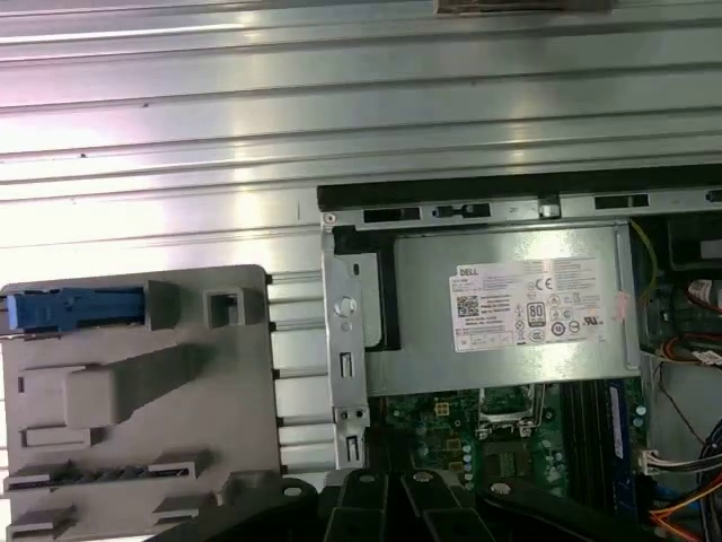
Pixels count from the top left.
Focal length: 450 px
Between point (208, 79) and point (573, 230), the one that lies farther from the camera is point (208, 79).
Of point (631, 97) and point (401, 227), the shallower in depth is point (401, 227).
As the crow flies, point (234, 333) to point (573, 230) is 10.4 inches.
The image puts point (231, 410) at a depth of 14.4 inches.
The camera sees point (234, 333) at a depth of 14.5 inches.
